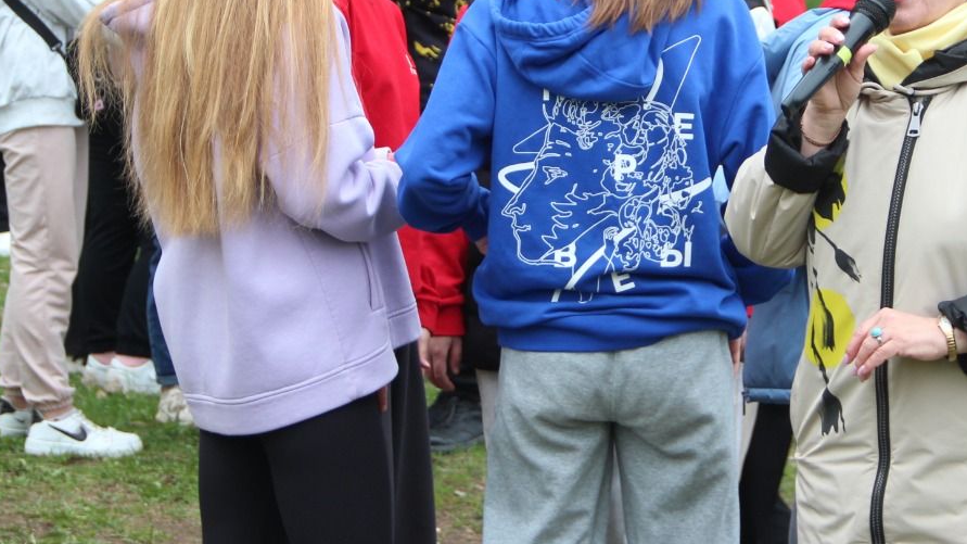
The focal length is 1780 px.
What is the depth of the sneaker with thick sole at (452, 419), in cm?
624.6
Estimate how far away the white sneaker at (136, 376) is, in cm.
650.0
